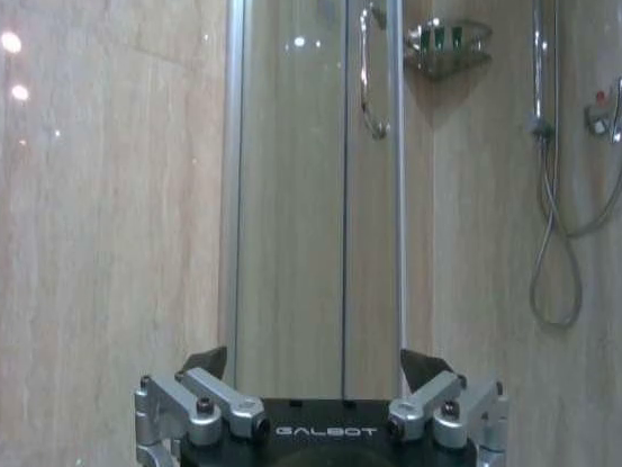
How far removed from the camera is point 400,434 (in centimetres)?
12.9

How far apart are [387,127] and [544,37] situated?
2.901 feet

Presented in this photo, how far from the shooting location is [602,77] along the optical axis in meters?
1.038

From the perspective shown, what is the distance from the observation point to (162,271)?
0.775 metres

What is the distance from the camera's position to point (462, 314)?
4.197 feet

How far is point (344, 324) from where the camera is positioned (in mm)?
571

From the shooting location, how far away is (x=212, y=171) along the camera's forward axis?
85.2cm

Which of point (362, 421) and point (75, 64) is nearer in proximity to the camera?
point (362, 421)

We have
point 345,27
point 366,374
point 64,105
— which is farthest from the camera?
point 64,105

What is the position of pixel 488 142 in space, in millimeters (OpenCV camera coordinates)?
(593, -229, 1256)

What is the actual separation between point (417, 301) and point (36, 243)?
43.93 inches

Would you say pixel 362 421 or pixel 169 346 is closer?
pixel 362 421

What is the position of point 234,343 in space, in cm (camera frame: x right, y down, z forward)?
(-16.9, 18.1, 79.6)

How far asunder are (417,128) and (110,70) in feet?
3.338

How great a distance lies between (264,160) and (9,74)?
476 millimetres

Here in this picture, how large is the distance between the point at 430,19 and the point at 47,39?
1.265 meters

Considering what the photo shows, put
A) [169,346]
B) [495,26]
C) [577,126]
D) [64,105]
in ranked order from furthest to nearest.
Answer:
[495,26], [577,126], [169,346], [64,105]

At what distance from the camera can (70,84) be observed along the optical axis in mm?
682

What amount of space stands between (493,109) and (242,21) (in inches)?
33.82

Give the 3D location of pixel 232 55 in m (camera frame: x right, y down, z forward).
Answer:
(-0.191, -0.320, 0.877)

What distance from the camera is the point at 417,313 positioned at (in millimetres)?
1316

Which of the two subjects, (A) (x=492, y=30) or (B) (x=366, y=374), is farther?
(A) (x=492, y=30)

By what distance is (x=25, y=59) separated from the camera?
64.2cm
